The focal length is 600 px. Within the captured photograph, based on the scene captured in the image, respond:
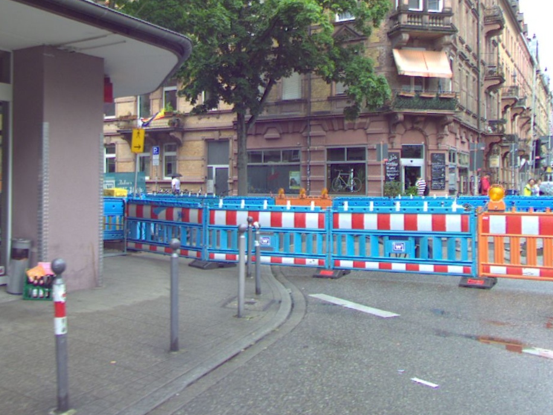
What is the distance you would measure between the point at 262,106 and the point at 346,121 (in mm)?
5305

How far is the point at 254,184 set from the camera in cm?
3131

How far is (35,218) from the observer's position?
690 centimetres

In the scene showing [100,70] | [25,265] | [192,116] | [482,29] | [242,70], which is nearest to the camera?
[25,265]

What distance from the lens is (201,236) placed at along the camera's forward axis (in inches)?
691

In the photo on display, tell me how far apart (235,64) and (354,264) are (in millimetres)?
15747

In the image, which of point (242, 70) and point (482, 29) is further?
point (482, 29)

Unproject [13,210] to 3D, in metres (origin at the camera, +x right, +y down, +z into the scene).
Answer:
(-3.27, 0.05, 7.07)

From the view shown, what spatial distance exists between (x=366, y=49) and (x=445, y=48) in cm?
363

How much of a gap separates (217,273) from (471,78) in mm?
29811

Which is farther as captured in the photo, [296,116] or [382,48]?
[296,116]

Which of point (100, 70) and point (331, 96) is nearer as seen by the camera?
point (100, 70)

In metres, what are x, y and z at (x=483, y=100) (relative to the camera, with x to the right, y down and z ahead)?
(12.23, -6.25, 38.51)

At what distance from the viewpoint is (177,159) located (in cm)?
3326

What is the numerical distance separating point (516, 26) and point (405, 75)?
1290 inches

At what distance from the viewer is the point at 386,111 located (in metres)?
28.0

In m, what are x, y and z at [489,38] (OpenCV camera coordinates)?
(13.71, -10.66, 41.61)

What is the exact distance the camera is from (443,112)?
2822 cm

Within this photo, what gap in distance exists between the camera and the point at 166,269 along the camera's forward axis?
32.1 ft

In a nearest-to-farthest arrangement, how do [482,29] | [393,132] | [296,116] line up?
1. [393,132]
2. [296,116]
3. [482,29]

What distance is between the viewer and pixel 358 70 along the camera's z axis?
2316 centimetres

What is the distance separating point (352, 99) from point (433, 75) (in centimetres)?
581

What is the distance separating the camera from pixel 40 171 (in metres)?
6.85
